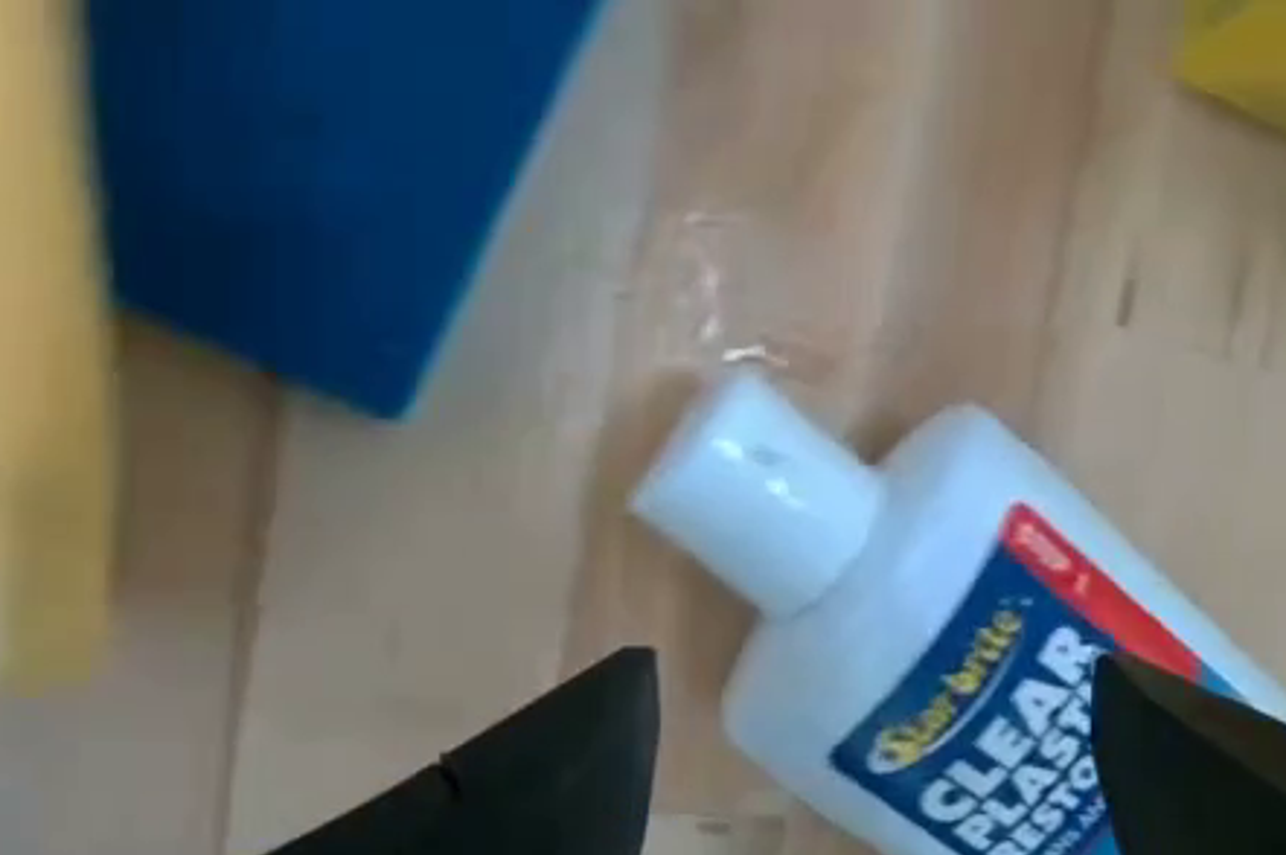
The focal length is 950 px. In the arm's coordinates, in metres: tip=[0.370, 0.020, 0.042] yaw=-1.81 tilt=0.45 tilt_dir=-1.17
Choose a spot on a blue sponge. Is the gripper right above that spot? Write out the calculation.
Blue sponge: at (327, 175)
Going straight down, the gripper lands at: (774, 630)
Gap right in the image ~ -0.059 m
Gap up in the image ~ 0.062 m
Image right, in the arm's axes = (cos(yaw), sin(yaw)) = (cos(-1.81), sin(-1.81)) = (-0.237, -0.972)
Image up, in the arm's axes = (-sin(yaw), cos(yaw)) = (0.972, -0.237)
Move = gap right * image right + gap up * image up = -0.059 * (-0.237, -0.972) + 0.062 * (0.972, -0.237) = (0.074, 0.043) m
Goal = tip + move = (0.370, 0.020) + (0.074, 0.043) = (0.444, 0.063) m
Length of the move = sqrt(0.074**2 + 0.043**2) = 0.086 m
Lined up (within 0.02 m)? 0.086 >= 0.02, so no
